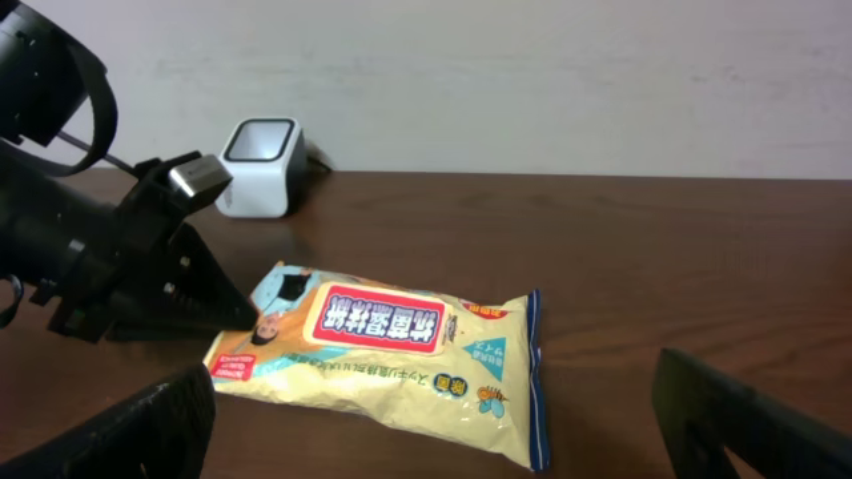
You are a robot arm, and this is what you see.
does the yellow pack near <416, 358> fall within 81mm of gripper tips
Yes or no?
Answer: No
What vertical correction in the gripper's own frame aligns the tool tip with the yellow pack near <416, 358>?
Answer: Down: 100mm
